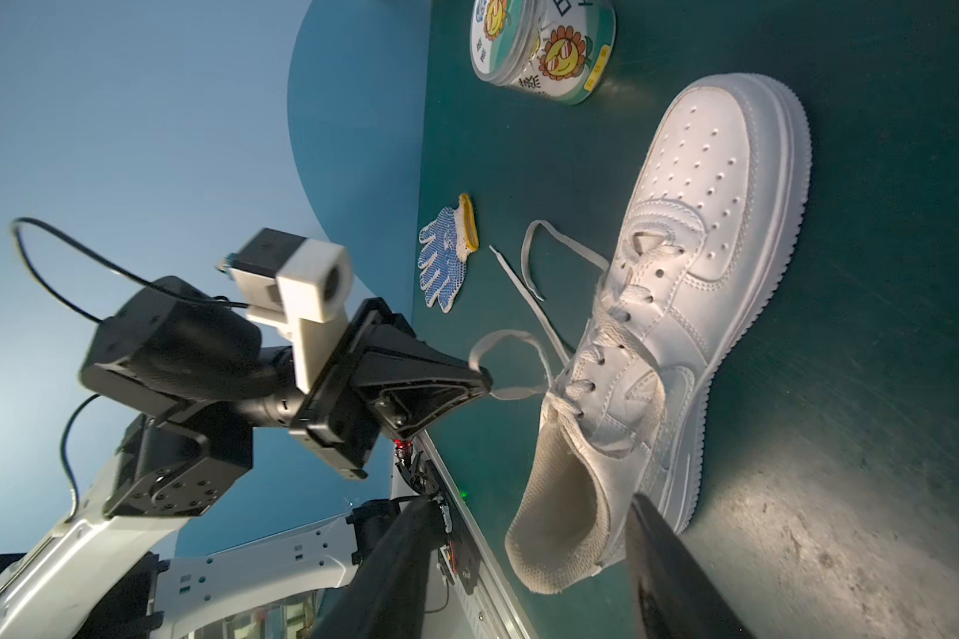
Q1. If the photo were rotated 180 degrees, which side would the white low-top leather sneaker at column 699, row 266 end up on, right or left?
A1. left

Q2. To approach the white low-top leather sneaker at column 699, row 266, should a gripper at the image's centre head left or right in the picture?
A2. right

